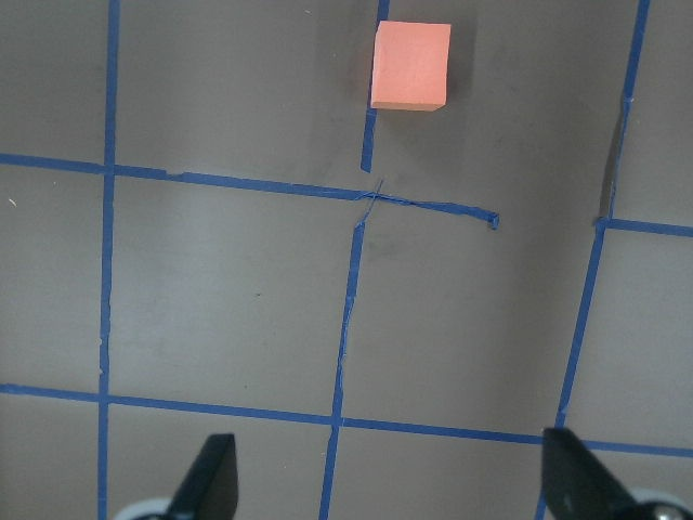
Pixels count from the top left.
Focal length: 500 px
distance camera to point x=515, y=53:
0.465m
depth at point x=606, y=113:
0.475m
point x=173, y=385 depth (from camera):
0.522m
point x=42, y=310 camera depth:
0.506m
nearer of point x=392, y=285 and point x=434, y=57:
Point x=434, y=57
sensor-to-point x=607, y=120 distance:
0.476m
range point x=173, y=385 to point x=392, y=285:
0.249m
